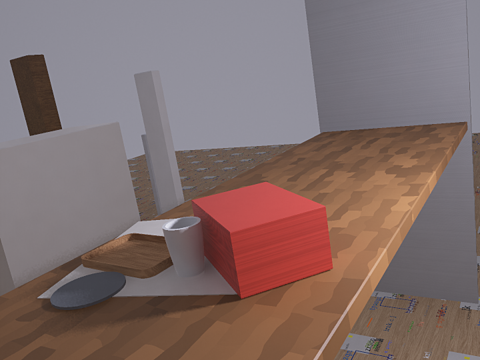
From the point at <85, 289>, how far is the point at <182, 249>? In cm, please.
15

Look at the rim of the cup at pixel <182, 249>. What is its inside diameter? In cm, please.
5

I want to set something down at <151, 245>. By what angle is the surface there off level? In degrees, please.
2

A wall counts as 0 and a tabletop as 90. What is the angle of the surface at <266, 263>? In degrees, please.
0

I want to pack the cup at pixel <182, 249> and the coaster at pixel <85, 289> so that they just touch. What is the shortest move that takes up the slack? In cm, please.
7

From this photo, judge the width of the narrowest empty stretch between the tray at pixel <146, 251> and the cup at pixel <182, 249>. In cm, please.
2

